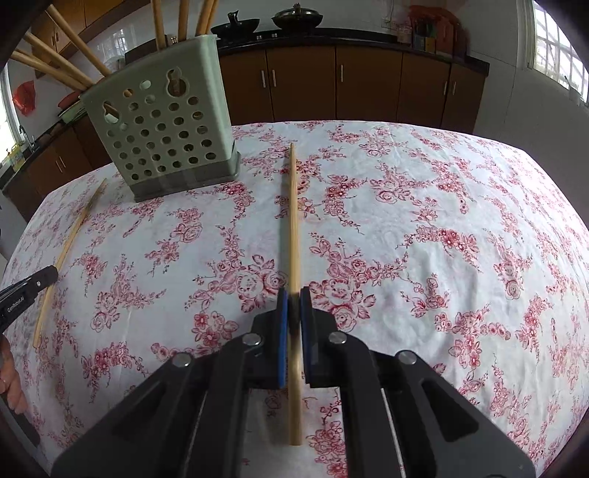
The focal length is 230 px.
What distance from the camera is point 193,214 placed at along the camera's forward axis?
0.606 ft

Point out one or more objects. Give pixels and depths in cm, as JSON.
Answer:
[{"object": "holder", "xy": [166, 132], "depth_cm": 16.0}]

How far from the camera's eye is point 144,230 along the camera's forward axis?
0.583 ft

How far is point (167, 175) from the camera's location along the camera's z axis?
7.69 inches

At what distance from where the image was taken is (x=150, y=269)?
0.490ft

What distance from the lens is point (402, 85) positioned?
40.61 inches

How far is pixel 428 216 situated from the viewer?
0.552 feet

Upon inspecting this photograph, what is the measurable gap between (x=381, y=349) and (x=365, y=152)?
0.683ft

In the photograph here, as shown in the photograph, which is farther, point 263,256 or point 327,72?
point 327,72

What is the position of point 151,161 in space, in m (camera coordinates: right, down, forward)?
(-0.139, -0.076, 0.180)

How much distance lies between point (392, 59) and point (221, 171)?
136.6 cm

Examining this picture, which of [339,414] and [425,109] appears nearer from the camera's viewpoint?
[339,414]

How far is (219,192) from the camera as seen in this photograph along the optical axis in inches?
7.95

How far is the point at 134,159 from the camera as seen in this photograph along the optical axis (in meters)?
0.172

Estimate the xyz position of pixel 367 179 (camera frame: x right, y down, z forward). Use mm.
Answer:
(70, -57, 202)

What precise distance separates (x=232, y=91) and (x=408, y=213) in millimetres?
1277

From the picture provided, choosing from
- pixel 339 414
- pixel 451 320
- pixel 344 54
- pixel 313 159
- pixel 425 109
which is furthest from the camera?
pixel 425 109

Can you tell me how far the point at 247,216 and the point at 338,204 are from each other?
74mm
